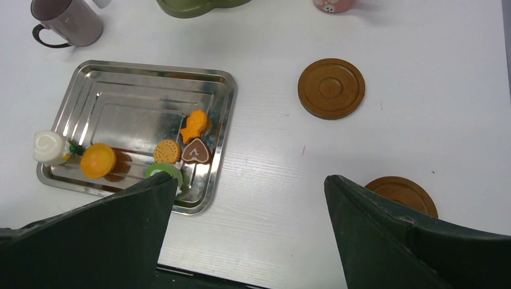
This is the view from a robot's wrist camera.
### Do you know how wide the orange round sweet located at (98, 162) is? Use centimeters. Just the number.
6.1

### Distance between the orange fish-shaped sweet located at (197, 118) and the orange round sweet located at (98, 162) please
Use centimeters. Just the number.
18.3

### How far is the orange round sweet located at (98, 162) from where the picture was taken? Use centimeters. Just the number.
43.7

